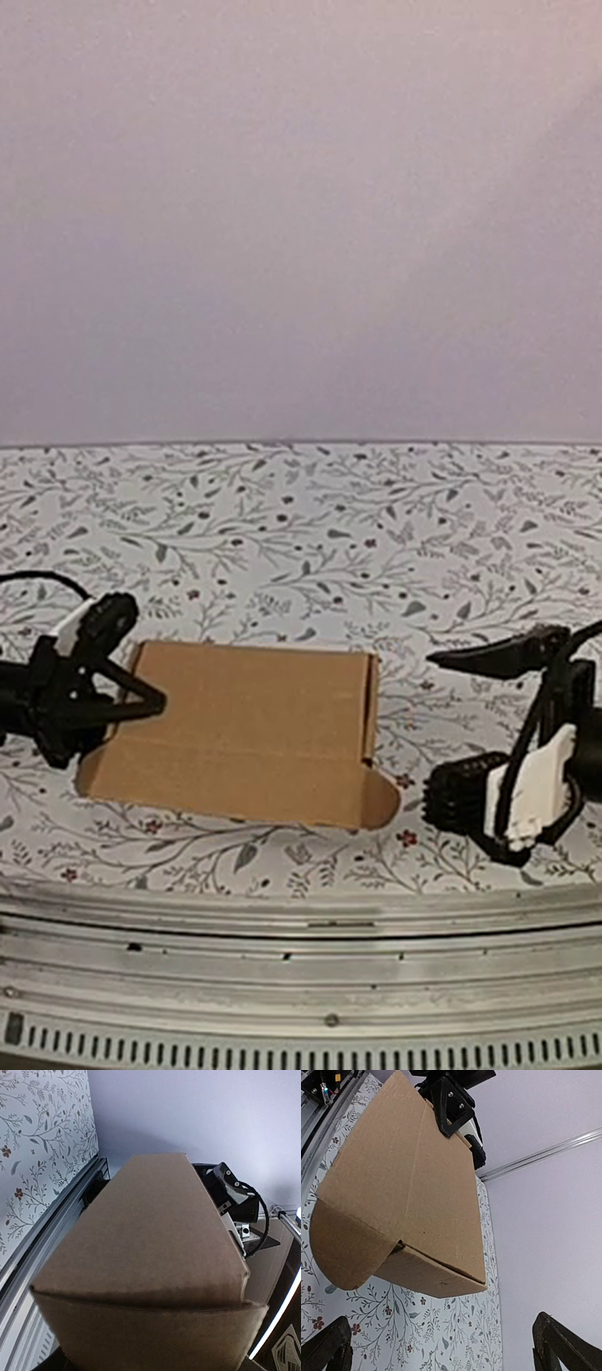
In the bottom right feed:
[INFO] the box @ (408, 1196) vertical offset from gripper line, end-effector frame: 5 centimeters up
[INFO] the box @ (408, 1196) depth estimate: 13 centimeters
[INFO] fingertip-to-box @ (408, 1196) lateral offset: 2 centimeters left
